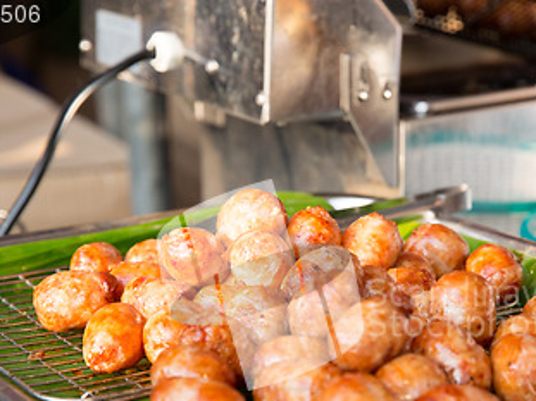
Between the black electrical cable near column 57, row 133 and the fried meatball near column 186, row 334, the object deeper in the scene is the black electrical cable.
A ruler laid along the fried meatball near column 186, row 334 would read about 44 mm.
